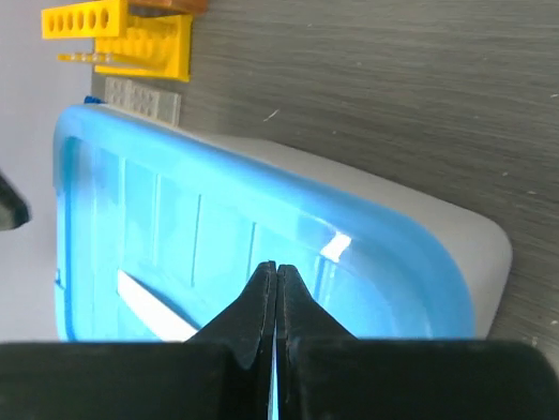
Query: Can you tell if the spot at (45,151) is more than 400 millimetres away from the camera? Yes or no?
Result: yes
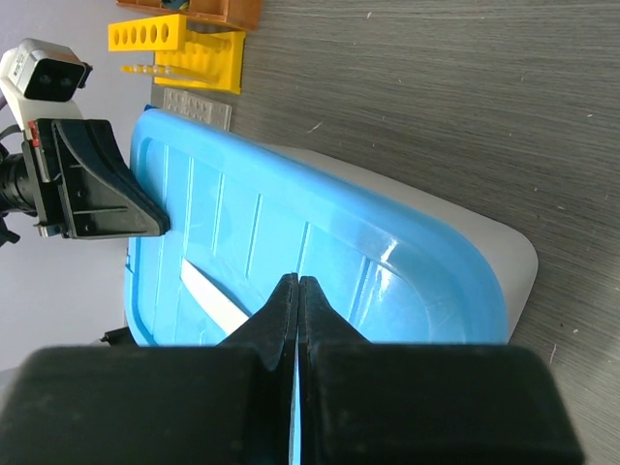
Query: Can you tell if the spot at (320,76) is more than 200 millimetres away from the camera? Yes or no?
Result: yes
